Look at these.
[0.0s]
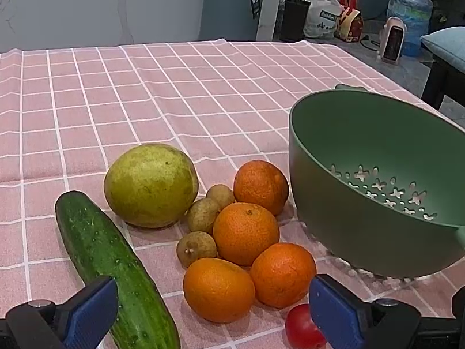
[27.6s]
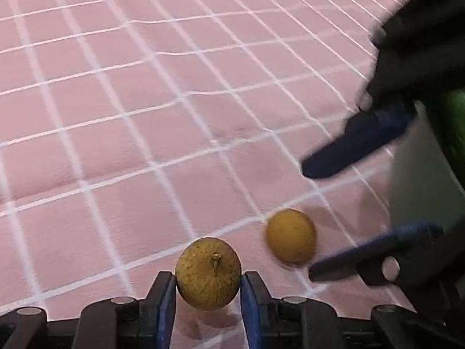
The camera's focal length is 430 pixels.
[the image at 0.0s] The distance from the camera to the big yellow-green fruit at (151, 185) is 293 mm.
